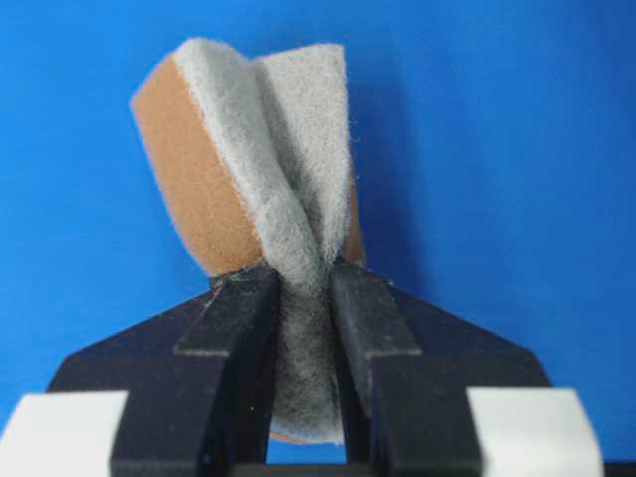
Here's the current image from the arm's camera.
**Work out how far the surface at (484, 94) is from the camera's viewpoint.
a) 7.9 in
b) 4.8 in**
a

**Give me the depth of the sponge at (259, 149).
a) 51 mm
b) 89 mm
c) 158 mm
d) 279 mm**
c

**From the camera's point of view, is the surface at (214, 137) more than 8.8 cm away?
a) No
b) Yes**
b

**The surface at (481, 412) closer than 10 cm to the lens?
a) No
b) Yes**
b

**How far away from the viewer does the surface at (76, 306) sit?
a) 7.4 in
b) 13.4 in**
a

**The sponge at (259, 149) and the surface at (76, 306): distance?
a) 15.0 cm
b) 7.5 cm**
b

